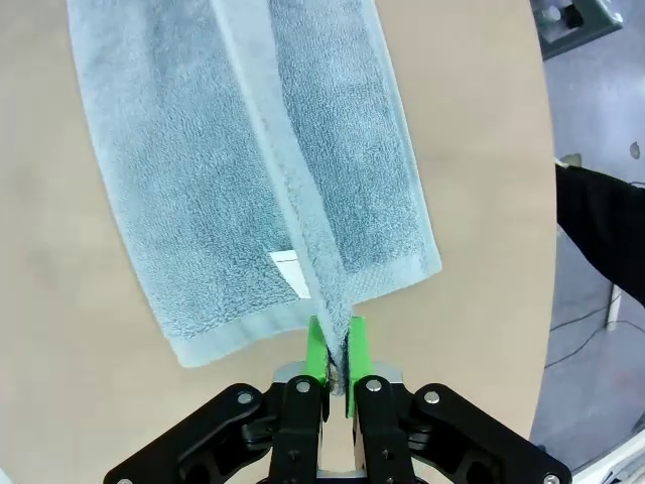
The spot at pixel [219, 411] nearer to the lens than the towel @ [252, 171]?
Yes.
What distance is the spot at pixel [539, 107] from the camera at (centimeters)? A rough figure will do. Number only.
19
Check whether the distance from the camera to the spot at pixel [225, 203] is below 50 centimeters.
Yes.
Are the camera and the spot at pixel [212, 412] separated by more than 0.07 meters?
Yes.
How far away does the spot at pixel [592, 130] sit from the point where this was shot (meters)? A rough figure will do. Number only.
1.05
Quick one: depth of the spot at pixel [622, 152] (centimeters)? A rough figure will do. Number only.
107
